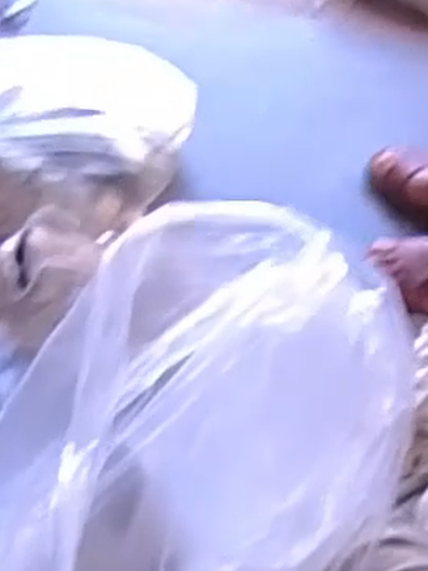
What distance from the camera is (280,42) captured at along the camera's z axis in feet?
5.581

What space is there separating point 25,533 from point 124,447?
111mm

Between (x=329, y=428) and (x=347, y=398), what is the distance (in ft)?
0.105

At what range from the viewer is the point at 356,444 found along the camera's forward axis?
35.82 inches

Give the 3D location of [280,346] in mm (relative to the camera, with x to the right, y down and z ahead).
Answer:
(59, 54, 887)

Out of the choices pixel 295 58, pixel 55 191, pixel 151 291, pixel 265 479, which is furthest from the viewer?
pixel 295 58

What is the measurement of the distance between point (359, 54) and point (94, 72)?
53.5cm

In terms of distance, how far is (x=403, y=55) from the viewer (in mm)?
1673

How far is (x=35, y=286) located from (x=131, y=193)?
10.70 inches

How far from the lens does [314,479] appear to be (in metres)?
0.895

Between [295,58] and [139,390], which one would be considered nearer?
[139,390]

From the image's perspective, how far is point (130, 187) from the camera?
127.4 centimetres

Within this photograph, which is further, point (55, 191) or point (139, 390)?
point (55, 191)

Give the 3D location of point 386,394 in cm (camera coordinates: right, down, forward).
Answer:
(15.9, 10.1, 93.0)

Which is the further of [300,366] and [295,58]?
[295,58]

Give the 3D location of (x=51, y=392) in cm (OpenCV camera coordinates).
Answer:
(-14.9, 9.8, 92.1)

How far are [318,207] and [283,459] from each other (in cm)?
64.1

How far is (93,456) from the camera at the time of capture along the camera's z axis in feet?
2.820

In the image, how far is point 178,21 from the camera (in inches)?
67.47

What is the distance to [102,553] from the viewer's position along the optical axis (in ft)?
2.861

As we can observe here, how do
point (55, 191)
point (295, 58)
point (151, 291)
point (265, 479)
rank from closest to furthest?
point (265, 479)
point (151, 291)
point (55, 191)
point (295, 58)

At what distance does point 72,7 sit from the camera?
1699mm

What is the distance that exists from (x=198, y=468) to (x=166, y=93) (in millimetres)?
640
